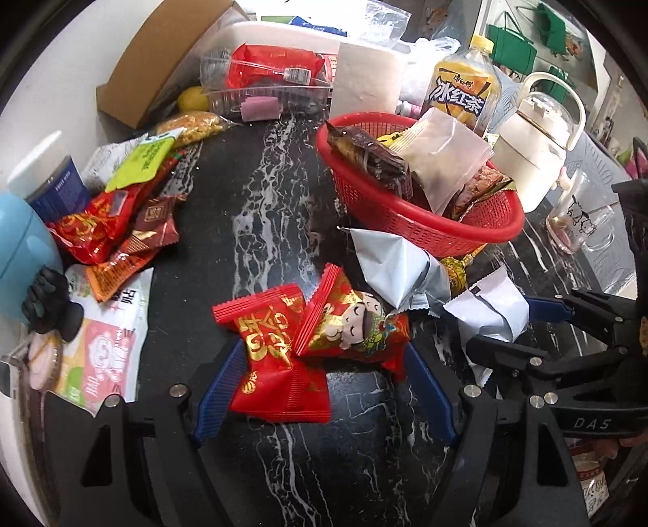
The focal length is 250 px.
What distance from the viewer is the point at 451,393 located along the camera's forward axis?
6.9cm

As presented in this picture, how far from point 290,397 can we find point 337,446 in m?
0.04

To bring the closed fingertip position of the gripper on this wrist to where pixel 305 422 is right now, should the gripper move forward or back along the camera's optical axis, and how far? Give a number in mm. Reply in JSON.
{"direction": "back", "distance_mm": 21}

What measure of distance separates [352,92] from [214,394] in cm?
27.4

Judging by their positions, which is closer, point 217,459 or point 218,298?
point 217,459

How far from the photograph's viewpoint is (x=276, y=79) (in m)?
0.27

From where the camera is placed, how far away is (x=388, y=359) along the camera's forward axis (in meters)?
0.12

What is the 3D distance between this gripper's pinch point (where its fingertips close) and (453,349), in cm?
8.8

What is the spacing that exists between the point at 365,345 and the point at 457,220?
15.0cm

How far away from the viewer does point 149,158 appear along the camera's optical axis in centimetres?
16.4

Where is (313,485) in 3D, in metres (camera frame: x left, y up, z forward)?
(0.005, -0.106, 0.092)

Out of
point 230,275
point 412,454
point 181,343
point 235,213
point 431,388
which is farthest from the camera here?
point 235,213

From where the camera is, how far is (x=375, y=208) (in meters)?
0.14

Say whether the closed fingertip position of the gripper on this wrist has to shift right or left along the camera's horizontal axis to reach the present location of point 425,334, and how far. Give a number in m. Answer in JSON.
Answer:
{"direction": "right", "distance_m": 0.065}

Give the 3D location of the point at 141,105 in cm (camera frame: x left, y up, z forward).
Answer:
(25.0, 23.4, 21.3)

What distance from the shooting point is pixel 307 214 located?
0.632 feet

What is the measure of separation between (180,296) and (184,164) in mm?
169

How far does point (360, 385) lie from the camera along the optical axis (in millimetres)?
125

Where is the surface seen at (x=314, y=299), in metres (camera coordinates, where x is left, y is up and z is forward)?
(0.004, -0.012, 0.115)

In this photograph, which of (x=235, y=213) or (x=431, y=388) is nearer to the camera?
(x=431, y=388)

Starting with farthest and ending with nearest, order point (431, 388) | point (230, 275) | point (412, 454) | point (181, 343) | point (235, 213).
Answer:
point (235, 213), point (230, 275), point (181, 343), point (412, 454), point (431, 388)

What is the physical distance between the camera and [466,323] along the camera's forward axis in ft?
0.40

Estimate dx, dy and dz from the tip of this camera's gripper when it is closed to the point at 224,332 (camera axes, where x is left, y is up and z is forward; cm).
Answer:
(5.6, 0.2, 0.3)

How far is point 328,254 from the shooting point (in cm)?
17.3

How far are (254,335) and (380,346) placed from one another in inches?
2.32

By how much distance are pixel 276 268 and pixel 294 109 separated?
11.01 inches
